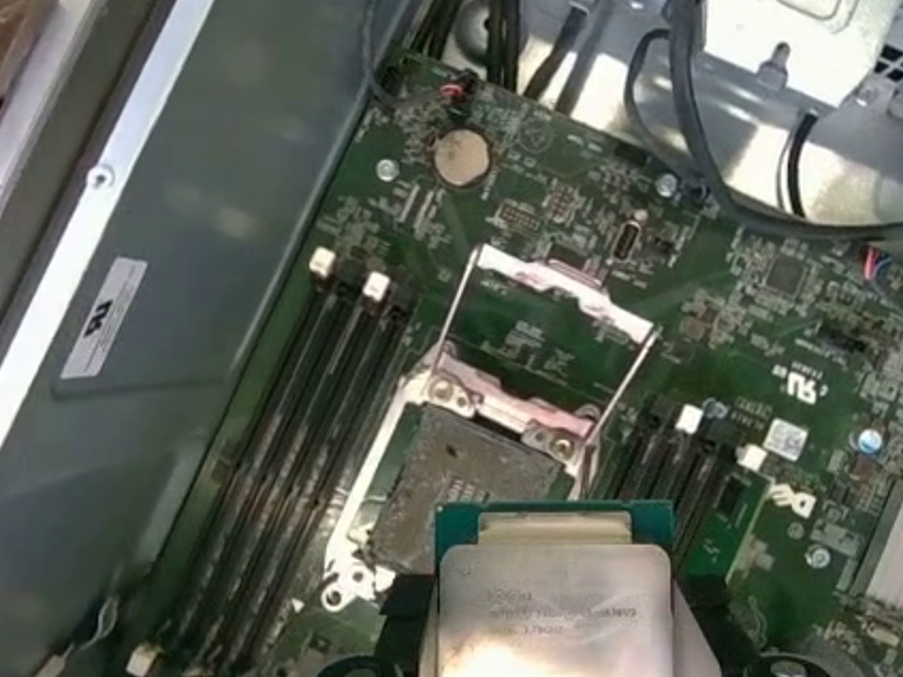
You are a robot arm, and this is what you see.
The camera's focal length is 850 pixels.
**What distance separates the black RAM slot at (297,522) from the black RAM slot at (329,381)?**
5.1 centimeters

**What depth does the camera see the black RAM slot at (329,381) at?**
30.1 centimeters

